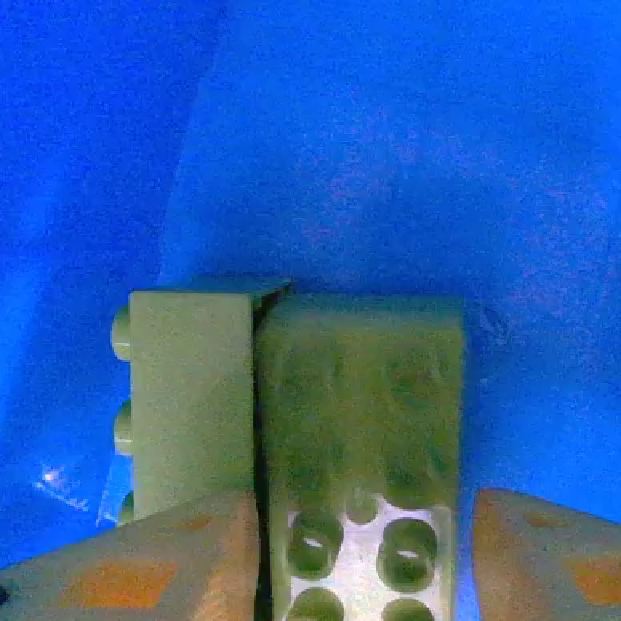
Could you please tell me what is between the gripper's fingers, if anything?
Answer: A green toy building brick is between the gripper's fingers.
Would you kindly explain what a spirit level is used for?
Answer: A spirit level is used to check whether a surface is perfectly horizontal or vertical.
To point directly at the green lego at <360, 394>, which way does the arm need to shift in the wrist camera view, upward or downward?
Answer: up
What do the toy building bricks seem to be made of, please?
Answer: Hard plastic
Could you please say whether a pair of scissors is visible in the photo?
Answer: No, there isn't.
